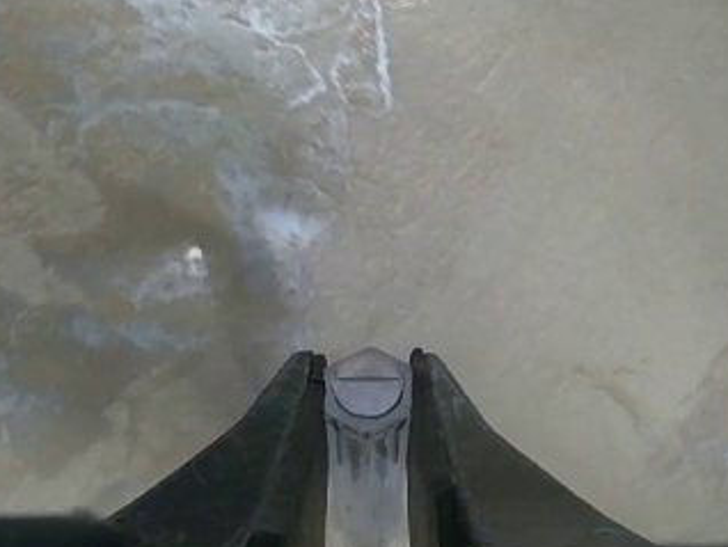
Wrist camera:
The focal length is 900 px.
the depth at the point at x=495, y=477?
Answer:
about 93 mm
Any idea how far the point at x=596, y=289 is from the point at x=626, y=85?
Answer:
about 50 mm
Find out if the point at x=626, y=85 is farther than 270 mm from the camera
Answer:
nope
